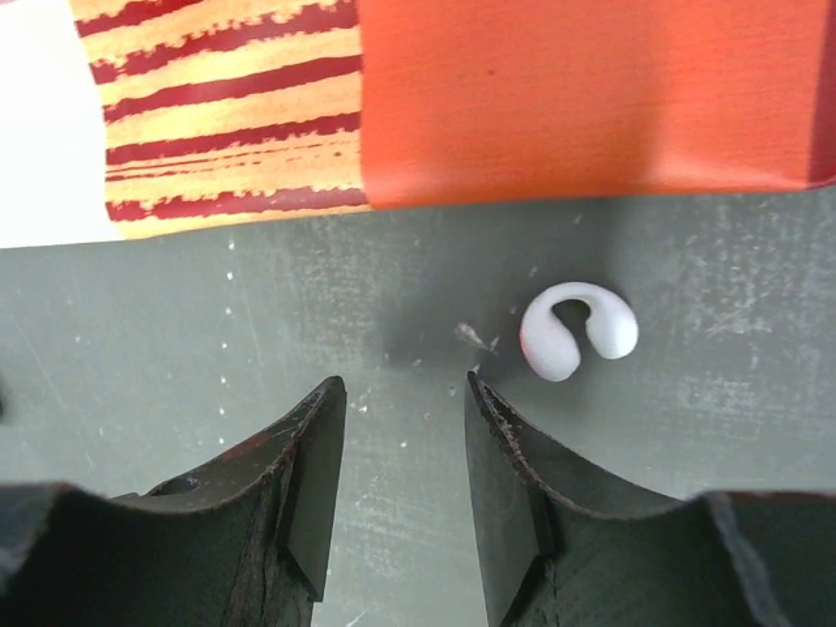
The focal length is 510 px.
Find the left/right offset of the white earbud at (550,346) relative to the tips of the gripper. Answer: right 39 millimetres
